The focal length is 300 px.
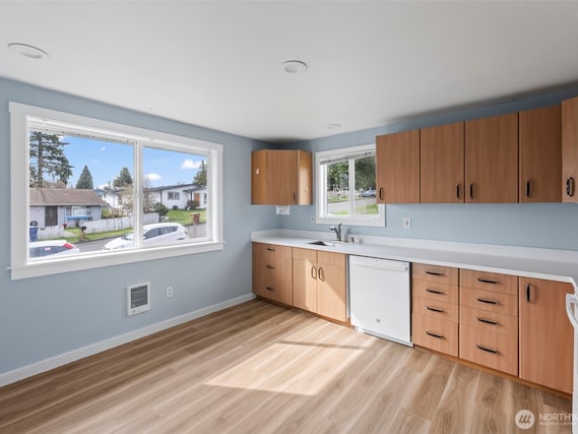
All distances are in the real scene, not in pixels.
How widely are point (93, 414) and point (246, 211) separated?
8.89 ft

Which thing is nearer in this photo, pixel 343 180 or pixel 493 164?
pixel 493 164

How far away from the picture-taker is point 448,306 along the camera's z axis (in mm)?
2633

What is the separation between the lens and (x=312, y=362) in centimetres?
264

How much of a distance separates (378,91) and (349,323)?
2404mm

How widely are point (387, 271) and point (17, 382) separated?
3256 millimetres

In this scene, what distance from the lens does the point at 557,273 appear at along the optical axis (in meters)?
2.13

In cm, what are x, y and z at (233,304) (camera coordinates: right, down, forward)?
(-76, 118, 401)

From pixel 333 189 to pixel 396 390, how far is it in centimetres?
258

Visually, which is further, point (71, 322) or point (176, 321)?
point (176, 321)

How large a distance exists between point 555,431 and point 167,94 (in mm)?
3624

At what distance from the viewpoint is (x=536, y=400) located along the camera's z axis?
7.00 feet

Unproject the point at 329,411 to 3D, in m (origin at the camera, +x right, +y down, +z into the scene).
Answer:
(0.27, 1.32, 2.03)

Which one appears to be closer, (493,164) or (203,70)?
(203,70)

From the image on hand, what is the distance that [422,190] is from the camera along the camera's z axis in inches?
118

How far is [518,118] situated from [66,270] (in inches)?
158

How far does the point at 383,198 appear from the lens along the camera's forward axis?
10.8 ft

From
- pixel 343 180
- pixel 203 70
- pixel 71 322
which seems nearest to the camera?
pixel 203 70

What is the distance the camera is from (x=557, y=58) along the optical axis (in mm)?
1954

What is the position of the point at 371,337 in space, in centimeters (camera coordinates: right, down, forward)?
(86, 126, 312)

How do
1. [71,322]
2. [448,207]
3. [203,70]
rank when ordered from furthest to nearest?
[448,207] → [71,322] → [203,70]

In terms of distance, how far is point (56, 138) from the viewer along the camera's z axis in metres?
2.59

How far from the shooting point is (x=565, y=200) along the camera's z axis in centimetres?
219
